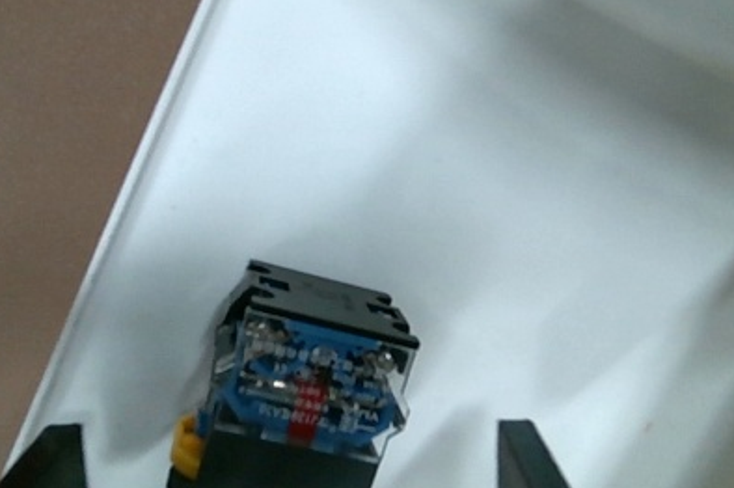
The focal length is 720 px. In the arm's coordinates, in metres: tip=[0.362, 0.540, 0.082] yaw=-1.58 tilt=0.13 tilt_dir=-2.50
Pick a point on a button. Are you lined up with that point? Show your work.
Button: at (299, 397)
Spot straight below the gripper: (290, 436)
Offset right in the image ≈ 0.002 m
Offset up in the image ≈ 0.027 m
Image right, in the arm's axes = (cos(yaw), sin(yaw)) = (cos(-1.58), sin(-1.58)) = (-0.009, -1.000)
Image up, in the arm's axes = (-sin(yaw), cos(yaw)) = (1.000, -0.009)
Move = offset right × image right + offset up × image up = 0.002 × (-0.009, -1.000) + 0.027 × (1.000, -0.009) = (0.027, -0.002) m
Goal = tip + move = (0.362, 0.540) + (0.027, -0.002) = (0.389, 0.538) m
Length of the move = √(0.027² + (-0.002)²) = 0.027 m
Lined up (within 0.02 m)? 0.027 ≥ 0.02, so no
